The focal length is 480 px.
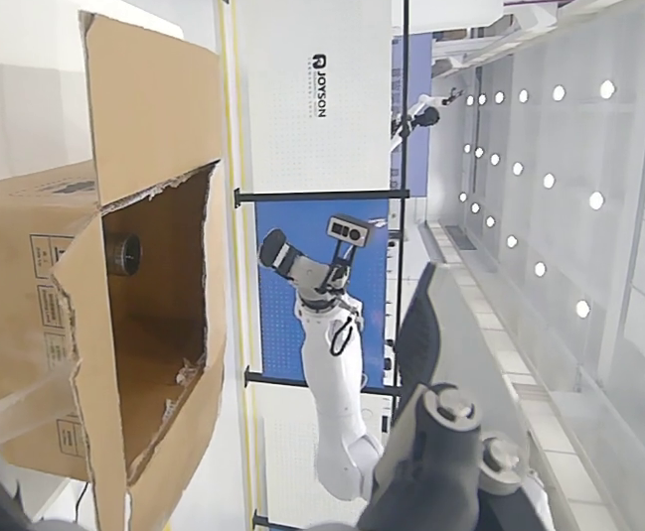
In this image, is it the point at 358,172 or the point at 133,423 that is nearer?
the point at 133,423

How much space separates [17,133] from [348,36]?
2979 mm

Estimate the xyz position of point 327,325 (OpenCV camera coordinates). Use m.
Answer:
(0.007, 0.096, 0.794)

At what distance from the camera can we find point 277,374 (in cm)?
389.2

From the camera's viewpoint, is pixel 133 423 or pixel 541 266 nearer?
pixel 133 423

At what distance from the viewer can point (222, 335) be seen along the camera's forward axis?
60.0 centimetres

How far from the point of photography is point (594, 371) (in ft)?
21.00

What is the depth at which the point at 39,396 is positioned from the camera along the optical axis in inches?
13.00

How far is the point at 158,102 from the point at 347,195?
9.982ft

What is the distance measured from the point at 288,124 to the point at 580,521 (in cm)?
514.1

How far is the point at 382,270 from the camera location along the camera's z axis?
11.655 ft

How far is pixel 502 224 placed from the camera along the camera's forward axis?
25.623 feet

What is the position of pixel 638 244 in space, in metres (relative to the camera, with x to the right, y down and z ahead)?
(3.252, -0.225, 5.781)

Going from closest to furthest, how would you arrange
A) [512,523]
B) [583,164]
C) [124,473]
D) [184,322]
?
[512,523] → [124,473] → [184,322] → [583,164]

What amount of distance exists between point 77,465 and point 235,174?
3160 mm

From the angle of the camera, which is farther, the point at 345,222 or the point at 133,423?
the point at 345,222

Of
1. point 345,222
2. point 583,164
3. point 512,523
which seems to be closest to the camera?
point 512,523

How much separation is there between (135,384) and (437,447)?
1.528 feet

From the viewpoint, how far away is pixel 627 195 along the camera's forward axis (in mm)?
5826

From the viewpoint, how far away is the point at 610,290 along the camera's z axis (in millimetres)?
6121

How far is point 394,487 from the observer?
0.08 meters

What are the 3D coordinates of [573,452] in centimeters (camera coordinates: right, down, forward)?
(286.1, 215.7, 629.4)

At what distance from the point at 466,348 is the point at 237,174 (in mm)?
3397
